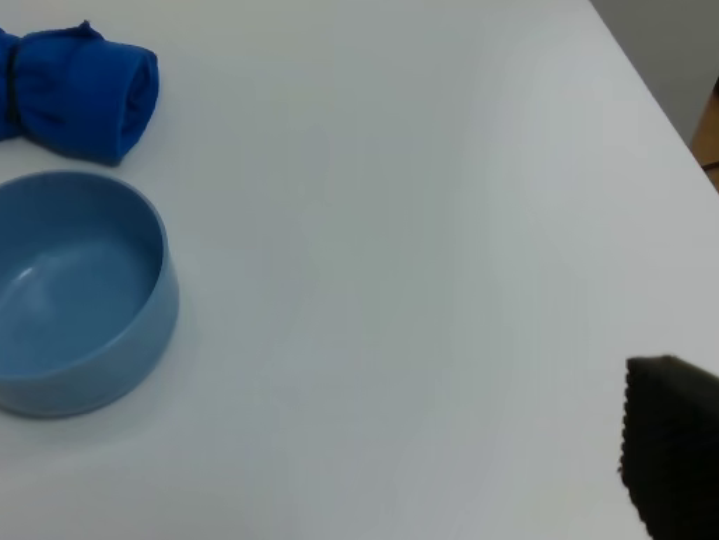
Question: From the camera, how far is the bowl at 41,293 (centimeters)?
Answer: 42.4 cm.

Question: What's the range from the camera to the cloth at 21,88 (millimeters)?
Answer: I'd estimate 492 mm.

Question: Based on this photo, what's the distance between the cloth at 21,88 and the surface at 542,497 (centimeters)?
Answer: approx 36.6 cm

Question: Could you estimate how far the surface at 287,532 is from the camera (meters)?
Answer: I'd say 0.345 m.

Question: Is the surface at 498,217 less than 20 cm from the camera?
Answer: no

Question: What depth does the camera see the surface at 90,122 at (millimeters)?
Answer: Roughly 479 mm from the viewpoint.

